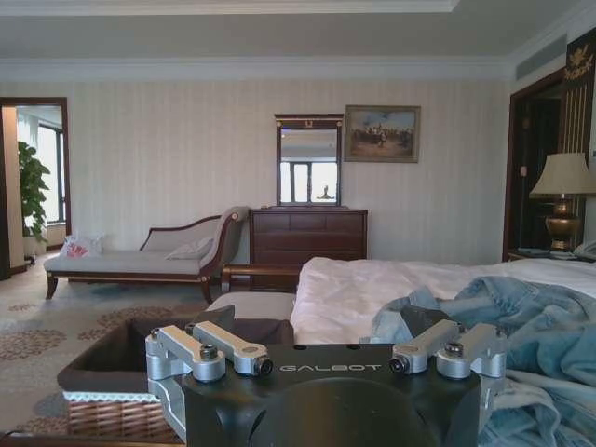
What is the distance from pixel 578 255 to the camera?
2.459 metres

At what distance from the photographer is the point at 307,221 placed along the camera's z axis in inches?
141.70

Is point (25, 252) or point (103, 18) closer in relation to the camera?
point (103, 18)

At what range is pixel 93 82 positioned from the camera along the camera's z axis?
3.974 metres

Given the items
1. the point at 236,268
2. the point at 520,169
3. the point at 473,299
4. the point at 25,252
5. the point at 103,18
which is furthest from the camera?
the point at 25,252

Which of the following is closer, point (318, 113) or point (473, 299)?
point (473, 299)

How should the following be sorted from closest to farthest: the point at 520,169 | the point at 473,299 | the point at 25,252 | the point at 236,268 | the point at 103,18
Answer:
the point at 473,299 → the point at 236,268 → the point at 103,18 → the point at 520,169 → the point at 25,252

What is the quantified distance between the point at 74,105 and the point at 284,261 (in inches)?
113.54

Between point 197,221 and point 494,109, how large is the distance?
11.320ft

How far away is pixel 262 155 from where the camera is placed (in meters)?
4.026

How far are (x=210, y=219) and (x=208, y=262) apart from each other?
2.382 feet

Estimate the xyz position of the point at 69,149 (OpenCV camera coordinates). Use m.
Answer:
(-2.534, -0.872, 4.027)

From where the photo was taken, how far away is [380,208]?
405.6cm

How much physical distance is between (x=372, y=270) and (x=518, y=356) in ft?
3.844

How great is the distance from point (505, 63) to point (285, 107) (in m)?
2.413

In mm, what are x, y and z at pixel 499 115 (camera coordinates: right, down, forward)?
(2181, -1223, 3964)

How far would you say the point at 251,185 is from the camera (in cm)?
405.0

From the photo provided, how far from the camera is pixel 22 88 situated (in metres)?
3.983

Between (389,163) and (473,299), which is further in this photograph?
(389,163)

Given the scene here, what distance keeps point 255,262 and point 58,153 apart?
321.4cm

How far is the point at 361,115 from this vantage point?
3978 millimetres

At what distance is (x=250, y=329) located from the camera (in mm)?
948

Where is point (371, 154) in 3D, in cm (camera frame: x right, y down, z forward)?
(78.6, -81.1, 400.8)
